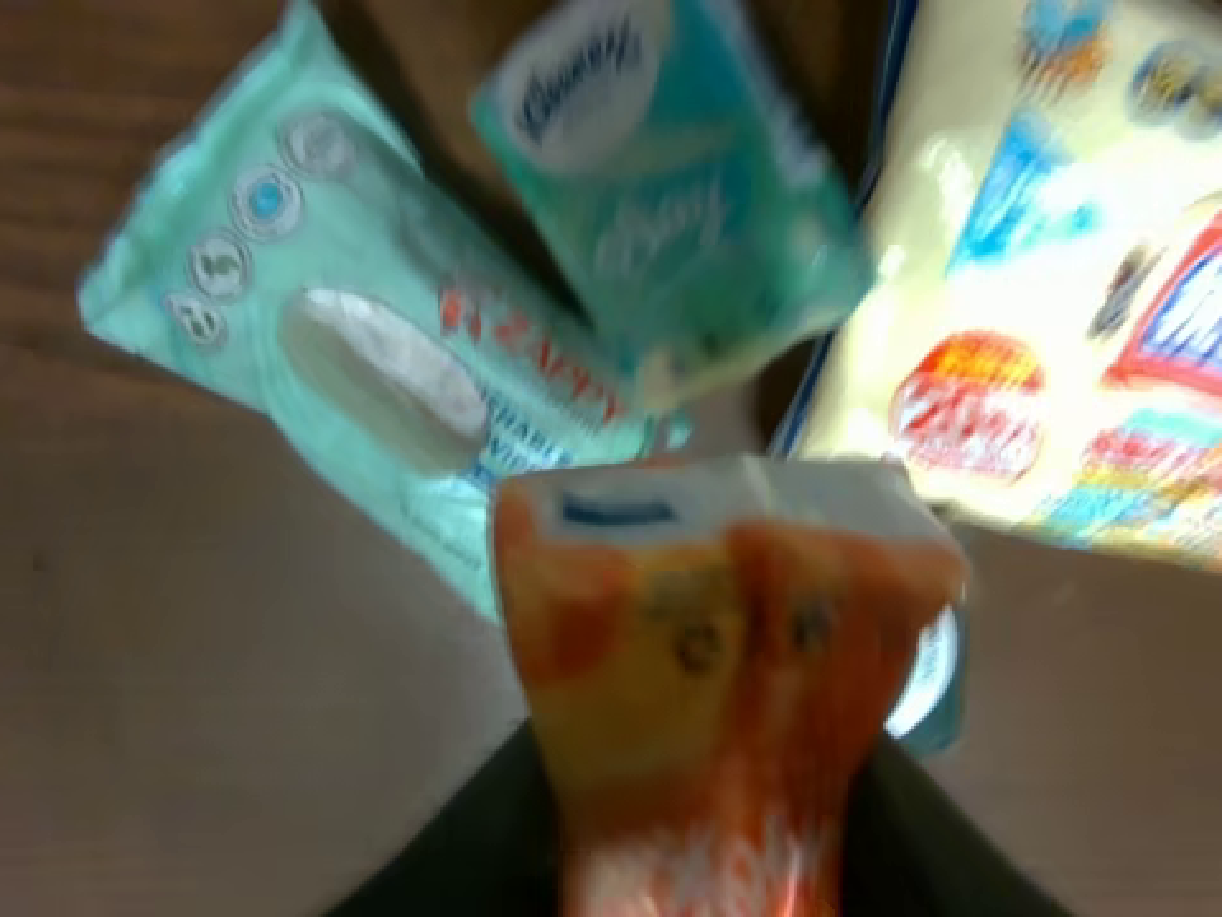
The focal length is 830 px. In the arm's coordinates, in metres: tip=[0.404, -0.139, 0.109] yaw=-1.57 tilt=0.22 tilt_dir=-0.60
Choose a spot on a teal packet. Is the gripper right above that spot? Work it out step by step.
Teal packet: at (296, 278)
Where the gripper would land: (683, 752)
Gap right in the image: about -0.064 m
Gap up in the image: about 0.048 m
Image right, in the arm's axes = (cos(yaw), sin(yaw)) = (cos(-1.57), sin(-1.57)) = (0.001, -1.000)
Image up, in the arm's axes = (-sin(yaw), cos(yaw)) = (1.000, 0.001)
Move = gap right * image right + gap up * image up = -0.064 * (0.001, -1.000) + 0.048 * (1.000, 0.001) = (0.048, 0.064) m
New position = tip + move = (0.404, -0.139) + (0.048, 0.064) = (0.452, -0.075) m
Length of the move = sqrt(0.048^2 + 0.064^2) = 0.080 m
Lined up (within 0.02 m)? 0.080 >= 0.02, so no
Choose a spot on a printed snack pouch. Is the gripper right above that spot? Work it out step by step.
Printed snack pouch: at (726, 587)
Where the gripper would land: (683, 752)
Gap right in the image: about 0.002 m
Gap up in the image: about 0.029 m
Image right, in the arm's axes = (cos(yaw), sin(yaw)) = (cos(-1.57), sin(-1.57)) = (0.001, -1.000)
Image up, in the arm's axes = (-sin(yaw), cos(yaw)) = (1.000, 0.001)
Move = gap right * image right + gap up * image up = 0.002 * (0.001, -1.000) + 0.029 * (1.000, 0.001) = (0.029, -0.002) m
New position = tip + move = (0.404, -0.139) + (0.029, -0.002) = (0.433, -0.141) m
Length of the move = sqrt(0.029^2 + (-0.002)^2) = 0.029 m
Lined up (within 0.02 m)? 0.029 >= 0.02, so no
